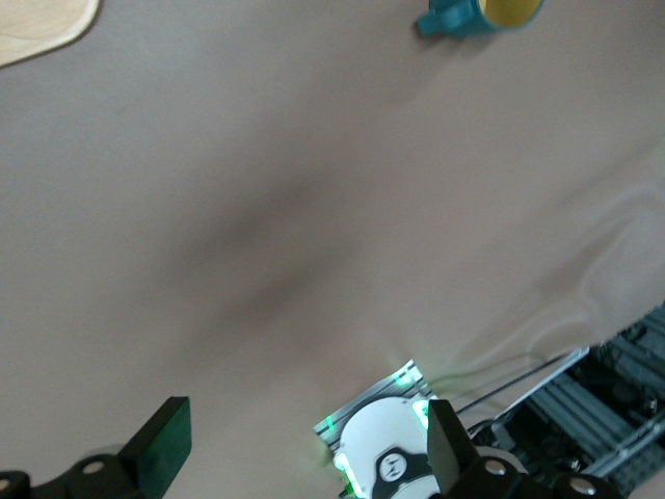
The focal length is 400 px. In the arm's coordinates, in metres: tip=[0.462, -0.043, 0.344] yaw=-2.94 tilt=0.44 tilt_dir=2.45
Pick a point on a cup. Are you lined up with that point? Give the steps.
Cup: at (453, 18)
Going straight down, the gripper lands at: (240, 189)
Error right in the image ≈ 0.218 m
Error up in the image ≈ 0.170 m
Image right, in the arm's axes = (cos(yaw), sin(yaw)) = (cos(-2.94), sin(-2.94)) = (-0.980, -0.200)
Image up, in the arm's axes = (-sin(yaw), cos(yaw)) = (0.200, -0.980)
Move = error right × image right + error up × image up = 0.218 × (-0.980, -0.200) + 0.170 × (0.200, -0.980) = (-0.180, -0.210) m
Target = tip + move = (0.462, -0.043) + (-0.180, -0.210) = (0.282, -0.253) m
Distance to move = √((-0.180)² + (-0.210)²) = 0.277 m
Lined up (within 0.02 m)? 0.277 ≥ 0.02, so no
